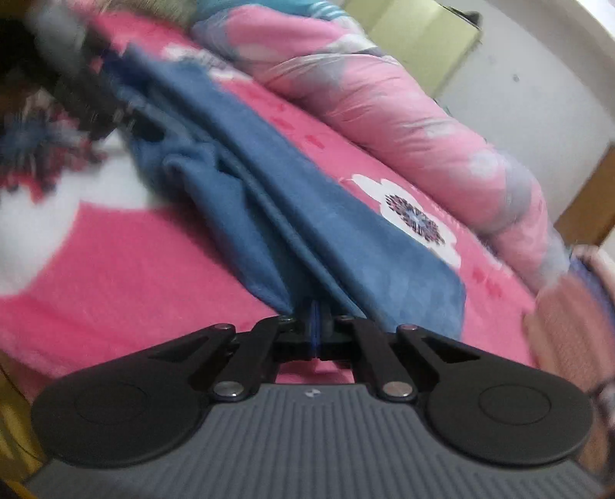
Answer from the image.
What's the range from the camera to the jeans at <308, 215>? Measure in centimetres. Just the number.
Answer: 17.8
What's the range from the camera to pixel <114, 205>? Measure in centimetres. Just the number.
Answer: 13.4
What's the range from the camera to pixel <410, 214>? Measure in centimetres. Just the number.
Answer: 48.8
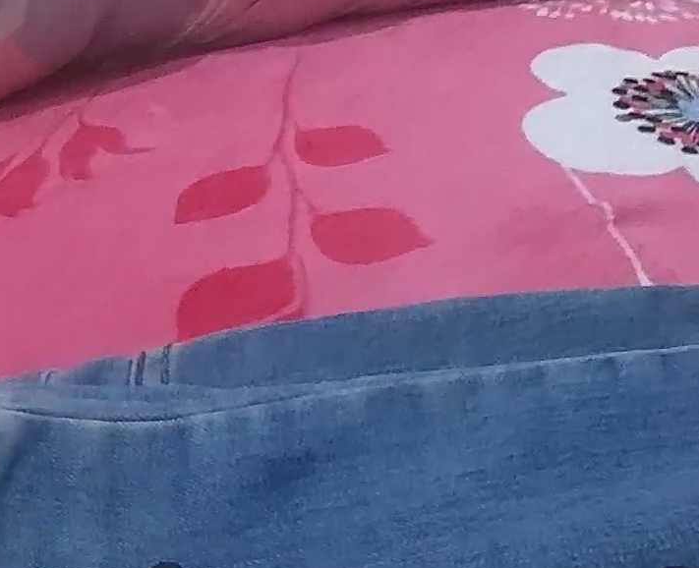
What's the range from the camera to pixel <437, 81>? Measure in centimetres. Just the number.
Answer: 45.1
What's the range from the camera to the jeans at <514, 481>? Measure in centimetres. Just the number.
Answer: 16.3
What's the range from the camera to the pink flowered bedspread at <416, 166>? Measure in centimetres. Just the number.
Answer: 36.6
